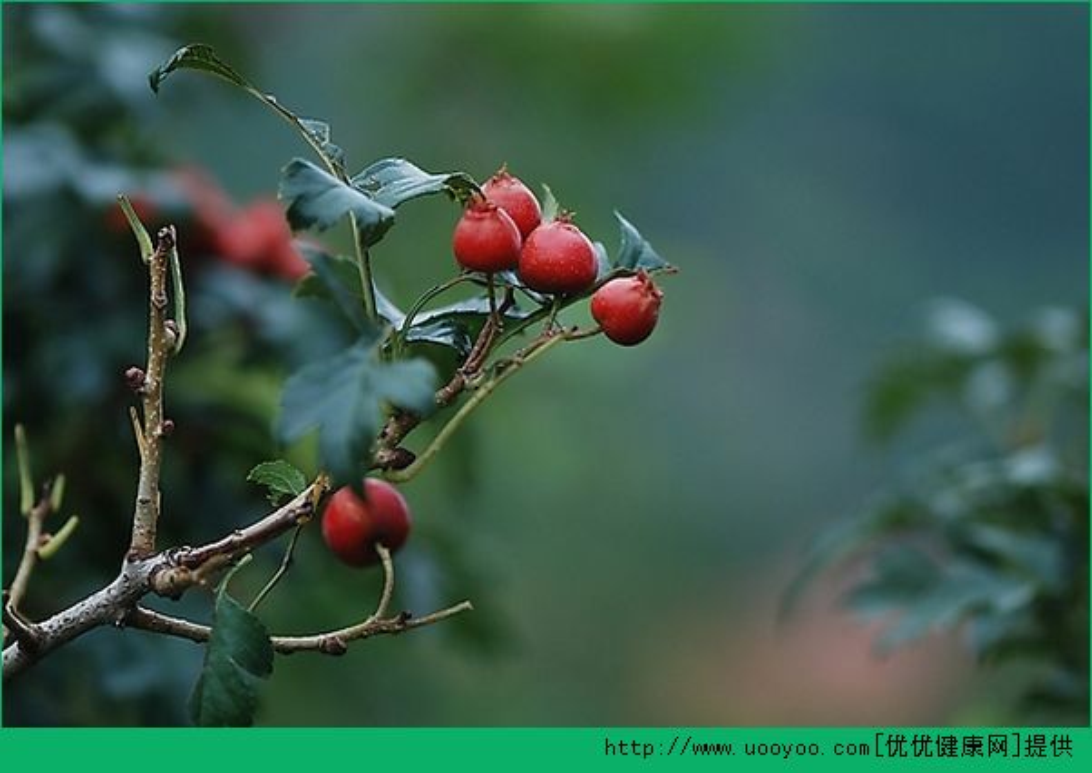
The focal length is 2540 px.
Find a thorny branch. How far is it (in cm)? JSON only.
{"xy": [314, 639], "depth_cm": 42.3}
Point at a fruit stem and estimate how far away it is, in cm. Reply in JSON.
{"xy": [474, 403], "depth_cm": 42.7}
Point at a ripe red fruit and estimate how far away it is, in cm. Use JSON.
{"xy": [365, 521], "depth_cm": 43.9}
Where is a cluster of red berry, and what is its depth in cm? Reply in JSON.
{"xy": [550, 258], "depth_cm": 43.3}
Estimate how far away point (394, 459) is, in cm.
42.0
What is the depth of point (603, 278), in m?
0.444
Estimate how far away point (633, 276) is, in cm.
44.1
